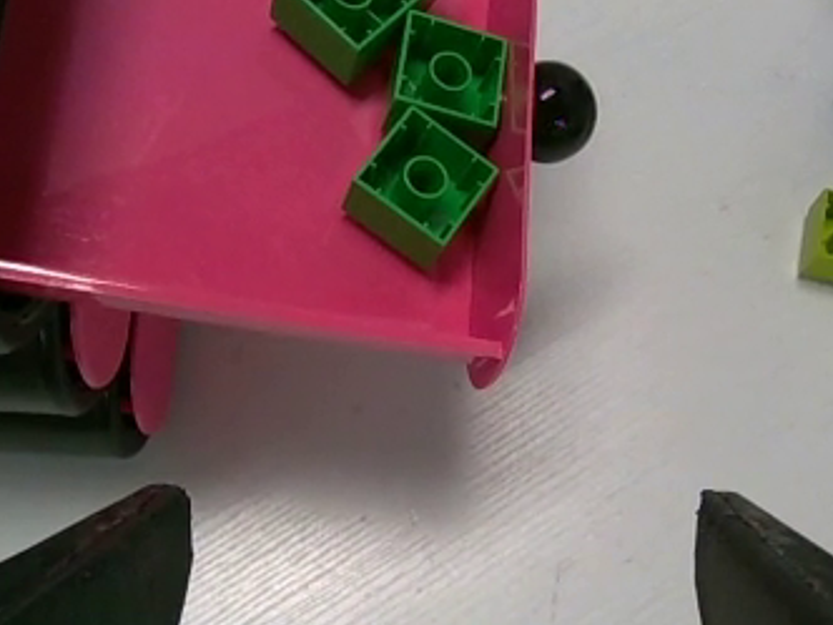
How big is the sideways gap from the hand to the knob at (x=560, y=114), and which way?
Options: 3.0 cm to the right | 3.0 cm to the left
3.0 cm to the right
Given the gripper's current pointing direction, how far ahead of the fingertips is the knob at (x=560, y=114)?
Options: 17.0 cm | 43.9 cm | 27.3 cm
17.0 cm
